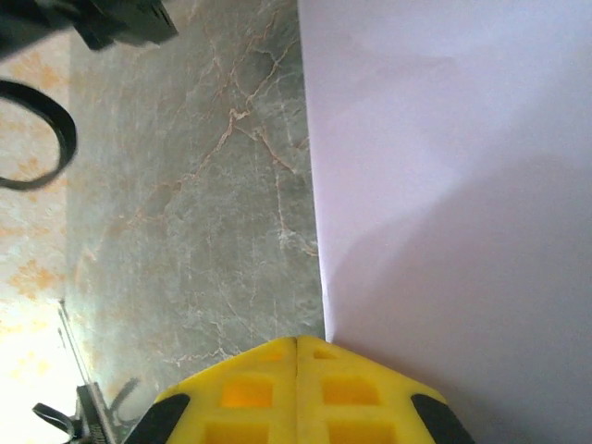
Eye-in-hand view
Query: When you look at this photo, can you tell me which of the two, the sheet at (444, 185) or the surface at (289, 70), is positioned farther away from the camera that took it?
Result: the surface at (289, 70)
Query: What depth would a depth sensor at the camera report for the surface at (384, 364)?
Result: about 80mm
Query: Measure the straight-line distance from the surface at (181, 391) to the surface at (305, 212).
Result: about 55mm
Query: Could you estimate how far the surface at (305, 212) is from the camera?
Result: about 103mm
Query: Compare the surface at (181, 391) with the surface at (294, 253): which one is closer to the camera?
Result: the surface at (181, 391)
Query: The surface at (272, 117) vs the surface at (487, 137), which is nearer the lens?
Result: the surface at (487, 137)
